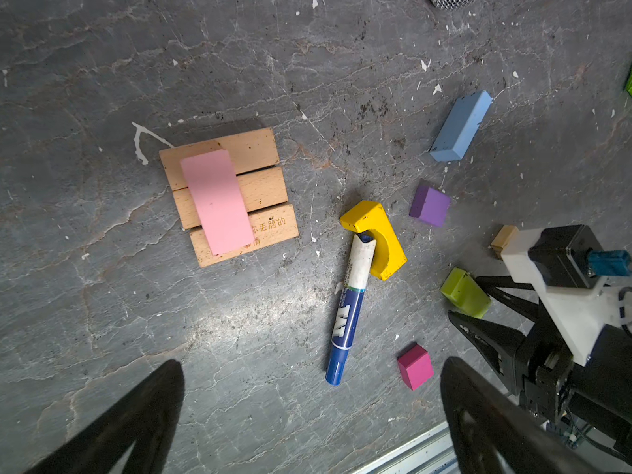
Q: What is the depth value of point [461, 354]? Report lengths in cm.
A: 32.8 centimeters
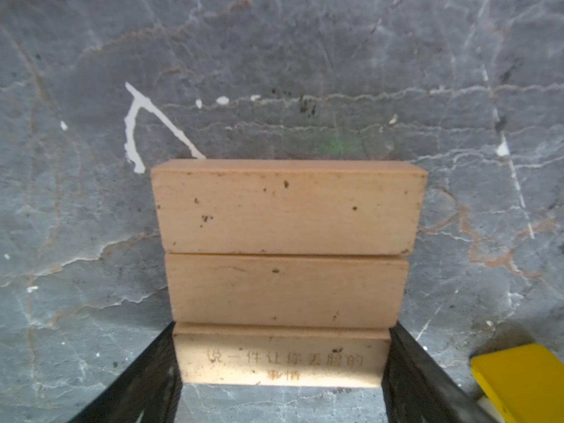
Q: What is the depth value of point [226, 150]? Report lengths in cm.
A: 7.5 centimeters
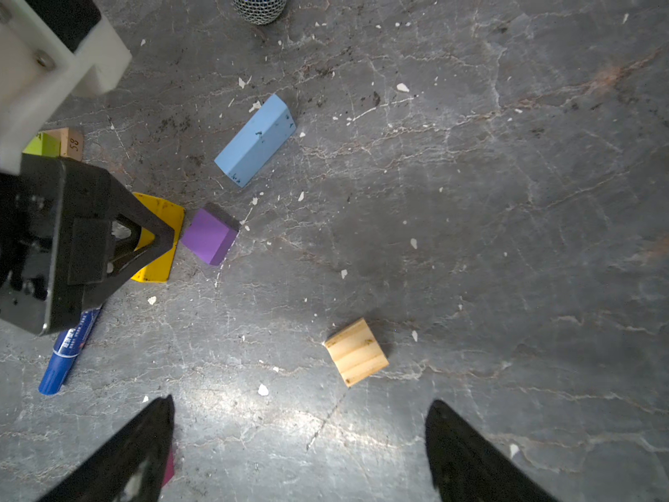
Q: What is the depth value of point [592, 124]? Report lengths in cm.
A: 19.4 centimeters
